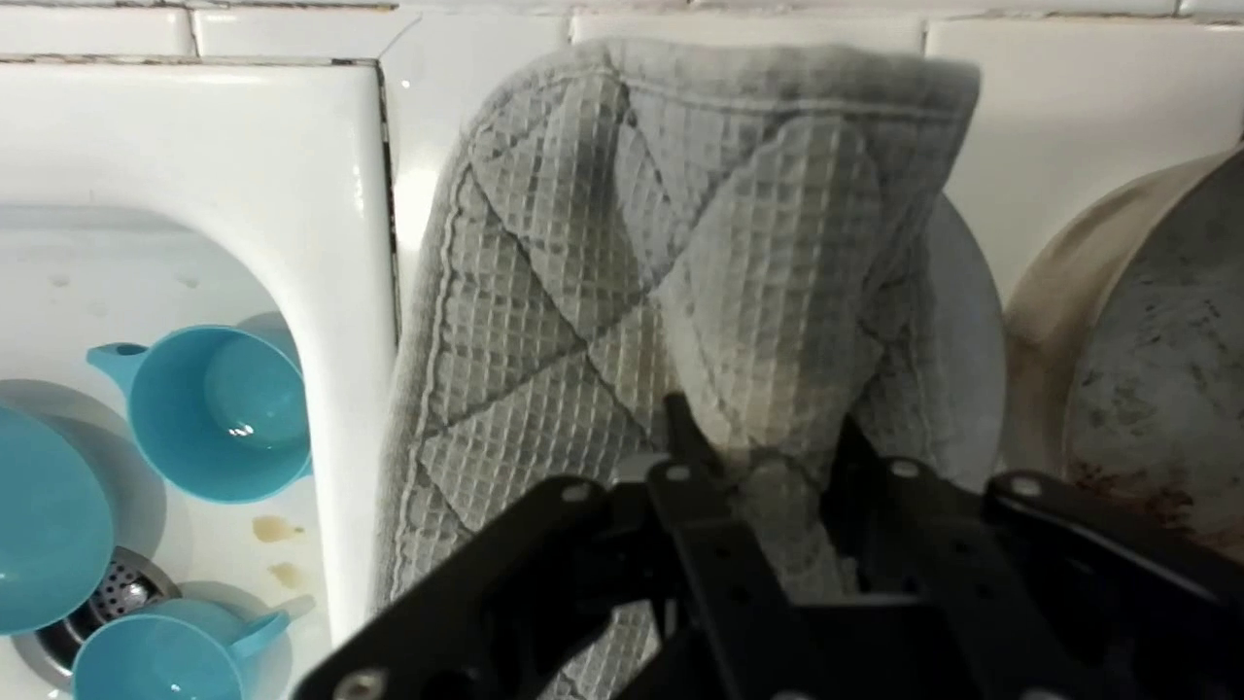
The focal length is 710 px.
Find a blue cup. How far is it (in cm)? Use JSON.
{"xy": [209, 385], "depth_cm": 40.3}
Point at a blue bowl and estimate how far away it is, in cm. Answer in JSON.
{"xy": [58, 536], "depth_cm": 41.9}
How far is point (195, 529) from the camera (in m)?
0.45
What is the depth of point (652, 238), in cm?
15.2
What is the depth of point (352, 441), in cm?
23.6
